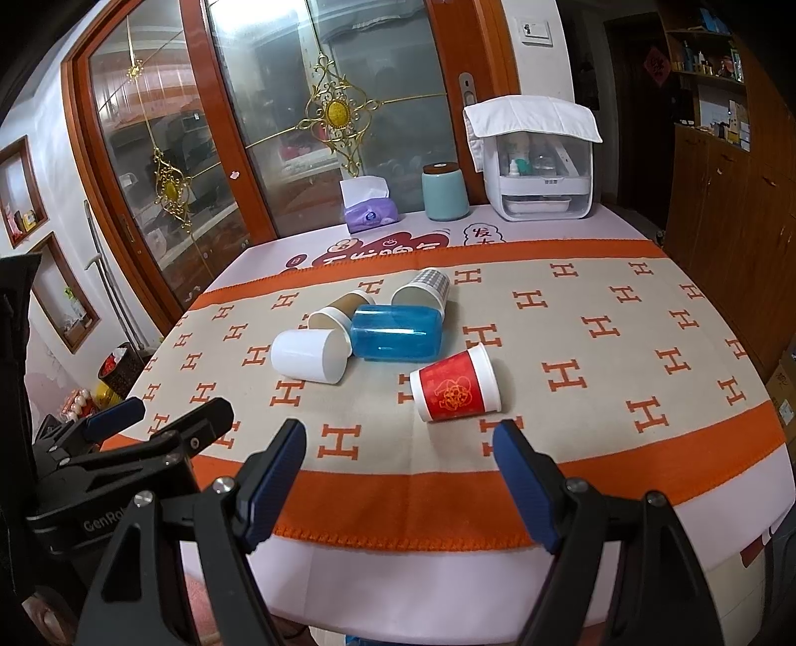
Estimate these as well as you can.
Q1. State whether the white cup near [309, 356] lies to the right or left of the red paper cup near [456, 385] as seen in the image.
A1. left

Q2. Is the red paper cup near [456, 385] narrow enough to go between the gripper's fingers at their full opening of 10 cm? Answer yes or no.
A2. yes

